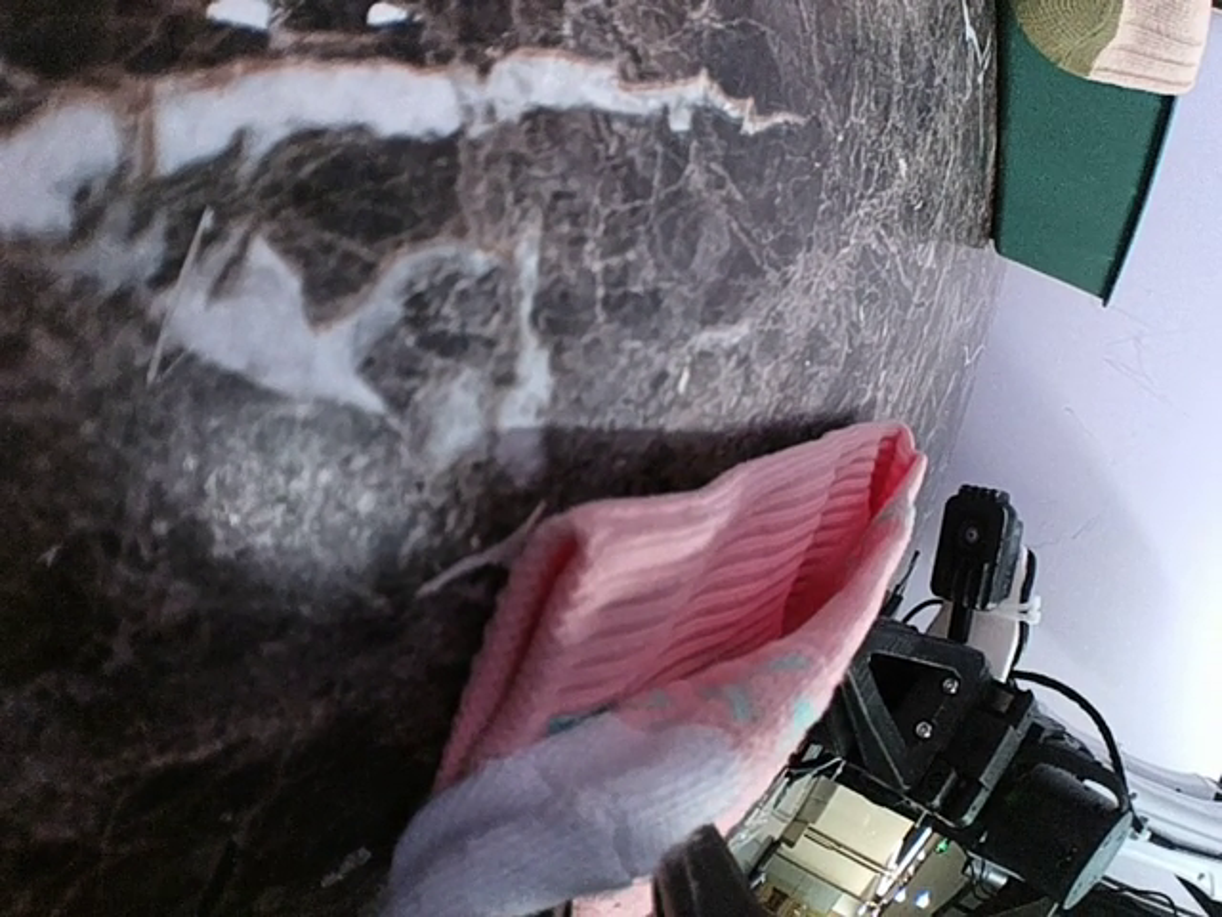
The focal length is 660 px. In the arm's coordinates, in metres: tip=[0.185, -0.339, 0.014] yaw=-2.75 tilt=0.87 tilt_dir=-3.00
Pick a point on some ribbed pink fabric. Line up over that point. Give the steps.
Ribbed pink fabric: pixel (707, 595)
Where the gripper would land: (541, 752)
Offset right in the image ≈ 0.031 m
Offset up in the image ≈ 0.017 m
Image right, in the arm's axes = (cos(yaw), sin(yaw)) = (cos(-2.75), sin(-2.75)) = (-0.924, -0.382)
Image up, in the arm's axes = (-sin(yaw), cos(yaw)) = (0.382, -0.924)
Move = offset right × image right + offset up × image up = 0.031 × (-0.924, -0.382) + 0.017 × (0.382, -0.924) = (-0.022, -0.028) m
Goal = tip + move = (0.185, -0.339) + (-0.022, -0.028) = (0.163, -0.367) m
Length of the move = √((-0.022)² + (-0.028)²) = 0.036 m
Lined up before moving (within 0.02 m)? 0.036 ≥ 0.02, so no
